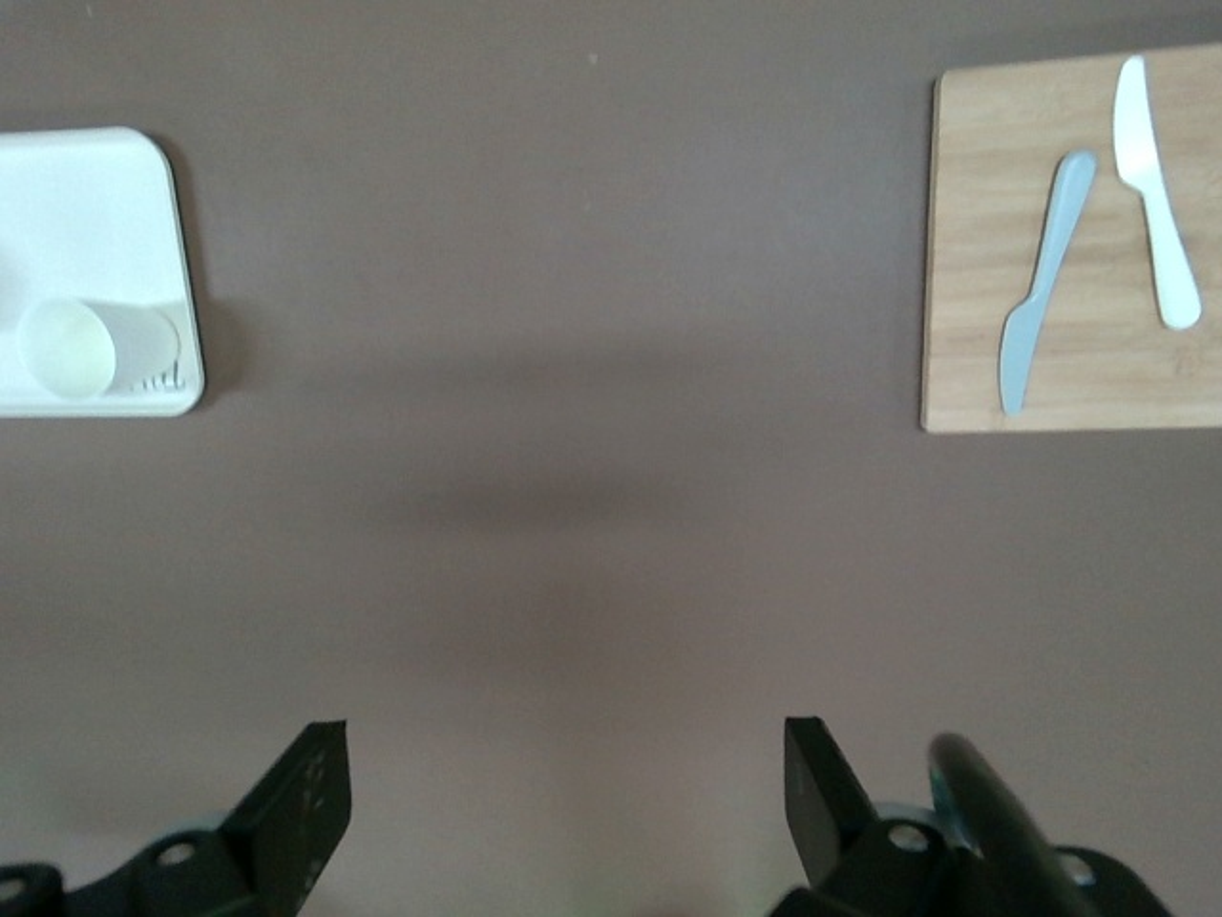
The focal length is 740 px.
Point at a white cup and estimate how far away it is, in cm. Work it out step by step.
Position in the image: (83, 348)
Opposite edges: (98, 302), (98, 394)
Span in the image = 394 − 302 = 92 px
Physical span ≈ 6.5 cm
Distance from the camera = focal length × physical span ÷ span in the image = 740 × 6.5 ÷ 92 = 52.3 cm
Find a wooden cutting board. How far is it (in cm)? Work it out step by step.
Position in the image: (1110, 371)
Opposite edges: (1072, 60), (1072, 428)
Span in the image = 428 − 60 = 368 px
Physical span ≈ 24.0 cm
Distance from the camera = focal length × physical span ÷ span in the image = 740 × 24.0 ÷ 368 = 48.3 cm
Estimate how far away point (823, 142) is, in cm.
50.7
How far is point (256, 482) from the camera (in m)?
0.625
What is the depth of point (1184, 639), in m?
0.554
